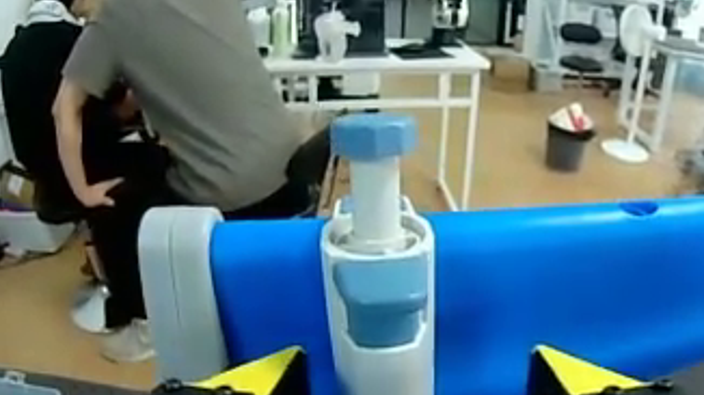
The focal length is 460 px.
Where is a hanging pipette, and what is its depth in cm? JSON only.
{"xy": [376, 355], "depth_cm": 9.2}
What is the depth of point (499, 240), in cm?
12.8
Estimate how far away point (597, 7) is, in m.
4.017
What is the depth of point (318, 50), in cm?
162.5
